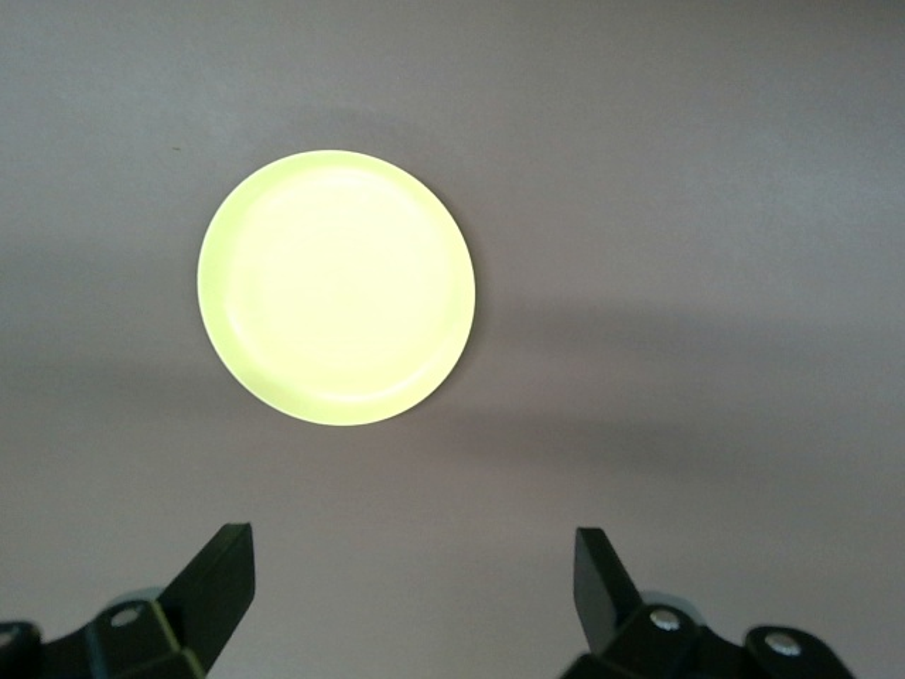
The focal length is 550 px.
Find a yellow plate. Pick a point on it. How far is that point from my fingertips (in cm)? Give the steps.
Where the fingertips would meet: pixel (420, 541), depth ≈ 16.4 cm
Yellow plate: pixel (337, 276), depth ≈ 37.1 cm
Forward = object depth − fingertip depth = 37.1 − 16.4 = 20.7 cm
Right of the fingertips ≈ -7.0 cm
Down from the fingertips ≈ -10.4 cm
Straight-line distance = √(forward² + right² + down²) = √(20.7² + (-7.0)² + (-10.4)²) = 24.2 cm
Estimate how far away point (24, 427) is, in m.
0.397
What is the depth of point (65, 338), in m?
0.384
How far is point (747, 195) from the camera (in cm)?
36.6
